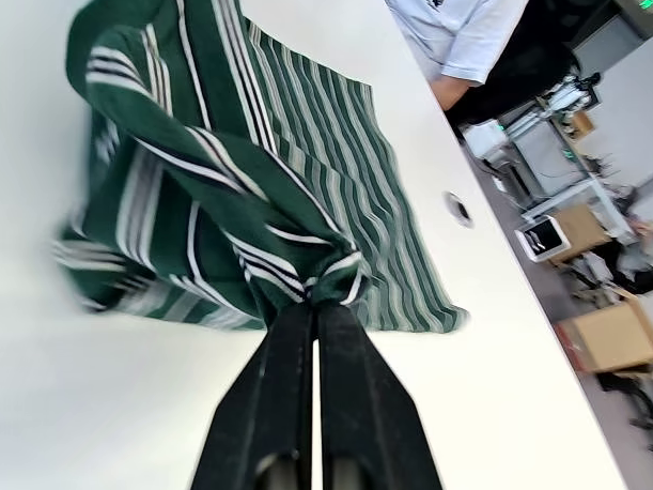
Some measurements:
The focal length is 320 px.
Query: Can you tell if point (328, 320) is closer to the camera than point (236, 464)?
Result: no
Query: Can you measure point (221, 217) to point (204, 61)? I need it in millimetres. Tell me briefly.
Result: ~160 mm
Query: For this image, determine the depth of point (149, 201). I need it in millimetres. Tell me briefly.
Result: Around 136 mm.
